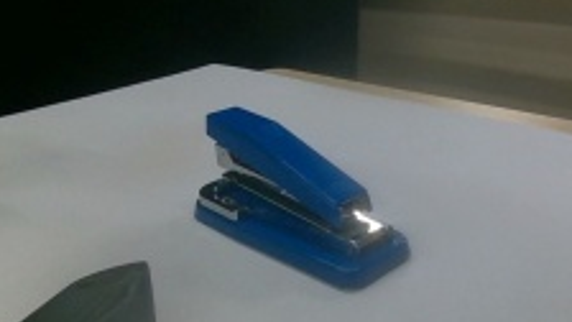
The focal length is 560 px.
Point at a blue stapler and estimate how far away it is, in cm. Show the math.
Position in the image: (284, 203)
Endpoints: (273, 254), (322, 156)
Span in pixels = sqrt((322 - 273)^2 + (254 - 156)^2) = 110 px
True span: about 5.7 cm
Distance from the camera = focal length * true span / span in pixels = 560 * 5.7 / 110 = 29.0 cm
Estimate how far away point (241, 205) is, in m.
0.312
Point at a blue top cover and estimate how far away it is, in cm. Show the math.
Position in the image: (269, 152)
Endpoints: (274, 183), (302, 140)
Span in pixels = sqrt((302 - 274)^2 + (183 - 140)^2) = 51 px
True span: about 2.8 cm
Distance from the camera = focal length * true span / span in pixels = 560 * 2.8 / 51 = 30.7 cm
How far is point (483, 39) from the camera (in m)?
1.518
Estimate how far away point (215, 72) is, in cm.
65.6
